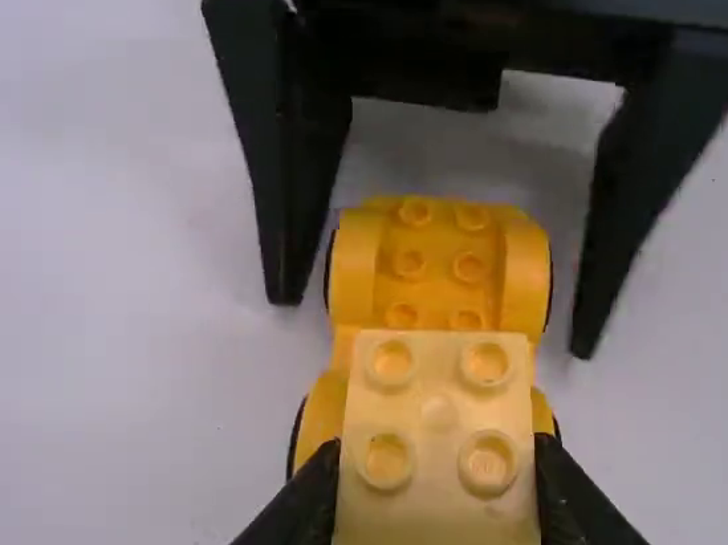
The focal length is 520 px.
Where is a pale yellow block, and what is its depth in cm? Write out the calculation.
Location: (438, 491)
Opposite edges: (341, 460), (532, 460)
Apparent span = 532 - 341 = 191 px
Actual span ≈ 3.1 cm
Distance = focal length * actual span / apparent span = 520 * 3.1 / 191 = 8.4 cm
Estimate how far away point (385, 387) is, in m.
0.089
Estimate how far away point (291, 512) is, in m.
0.065
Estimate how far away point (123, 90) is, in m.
0.192
